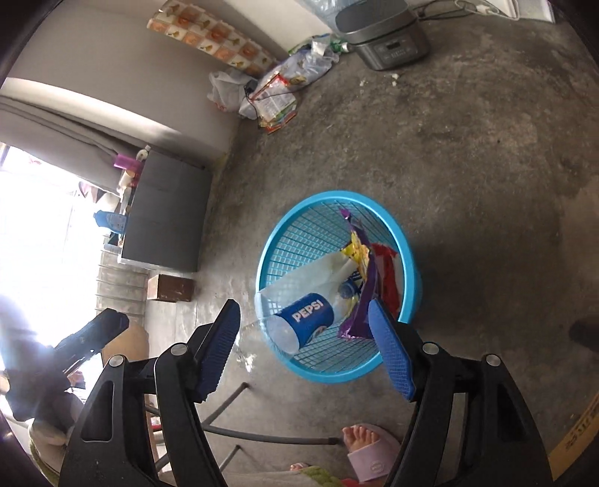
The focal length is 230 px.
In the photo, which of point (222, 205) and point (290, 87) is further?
point (222, 205)

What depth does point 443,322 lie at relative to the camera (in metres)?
0.347

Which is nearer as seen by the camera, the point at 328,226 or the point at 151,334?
the point at 328,226

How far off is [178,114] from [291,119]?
605 millimetres

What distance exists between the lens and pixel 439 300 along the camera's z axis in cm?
36.2

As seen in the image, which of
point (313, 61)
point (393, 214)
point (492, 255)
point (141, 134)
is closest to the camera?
point (492, 255)

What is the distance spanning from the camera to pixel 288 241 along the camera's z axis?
415 millimetres

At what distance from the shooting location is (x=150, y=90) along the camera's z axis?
72.7 centimetres

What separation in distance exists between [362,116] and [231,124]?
2.703 feet

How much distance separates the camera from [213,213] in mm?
1062

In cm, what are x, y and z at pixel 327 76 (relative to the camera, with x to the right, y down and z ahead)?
(7.7, -67.0, 71.7)

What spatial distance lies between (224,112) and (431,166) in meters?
1.101

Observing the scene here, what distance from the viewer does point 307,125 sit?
0.721 m

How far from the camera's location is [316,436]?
46.1cm

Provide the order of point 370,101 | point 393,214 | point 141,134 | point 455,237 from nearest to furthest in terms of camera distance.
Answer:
point 455,237
point 393,214
point 370,101
point 141,134

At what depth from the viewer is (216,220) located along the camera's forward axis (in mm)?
1020

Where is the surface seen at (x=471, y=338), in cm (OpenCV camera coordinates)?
(28.7, 15.8, 30.5)

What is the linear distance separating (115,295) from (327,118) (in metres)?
2.392

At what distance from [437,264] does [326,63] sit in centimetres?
84.5

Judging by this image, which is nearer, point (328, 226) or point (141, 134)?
point (328, 226)

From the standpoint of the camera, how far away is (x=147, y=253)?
85.7 cm

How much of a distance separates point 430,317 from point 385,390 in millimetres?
178

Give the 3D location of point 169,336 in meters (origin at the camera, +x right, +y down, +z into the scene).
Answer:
(-0.927, 0.597, 1.260)
